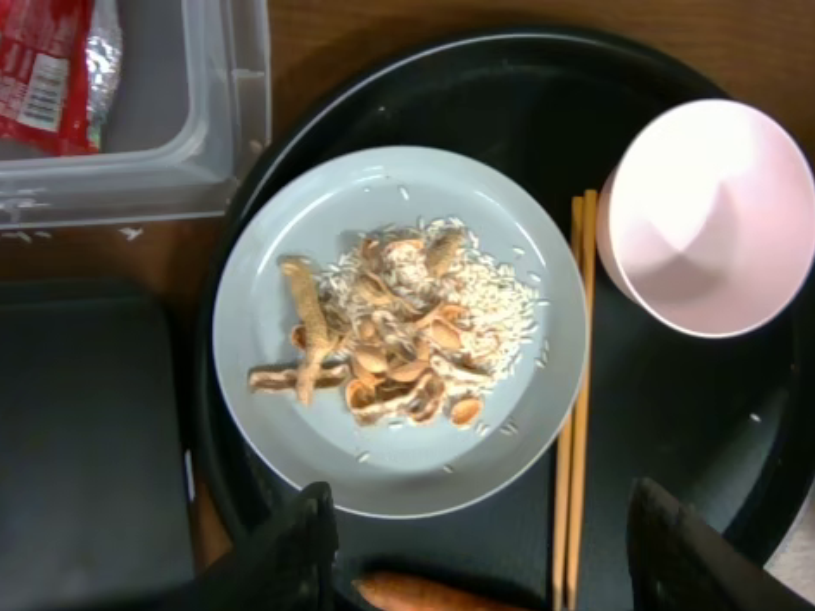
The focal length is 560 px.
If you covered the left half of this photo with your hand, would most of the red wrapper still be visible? no
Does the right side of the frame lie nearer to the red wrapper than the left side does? no
